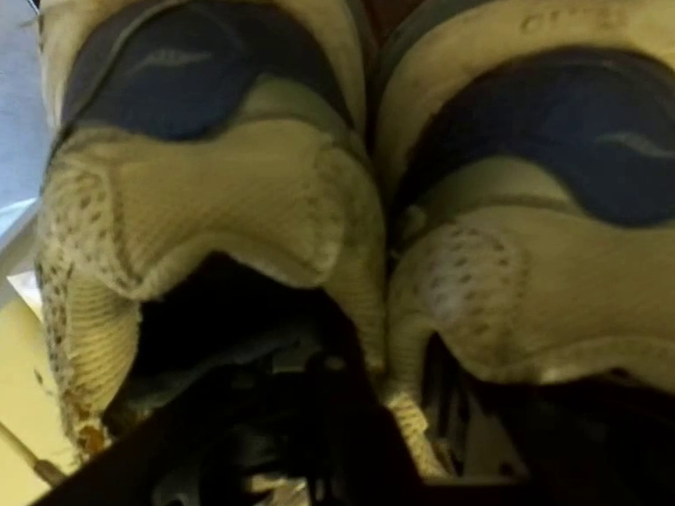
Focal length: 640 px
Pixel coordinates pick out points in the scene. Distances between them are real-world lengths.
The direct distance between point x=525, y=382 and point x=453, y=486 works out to 2.7 centimeters.
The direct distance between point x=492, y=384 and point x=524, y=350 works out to 0.9 centimeters.
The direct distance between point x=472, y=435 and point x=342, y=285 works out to 3.9 centimeters.
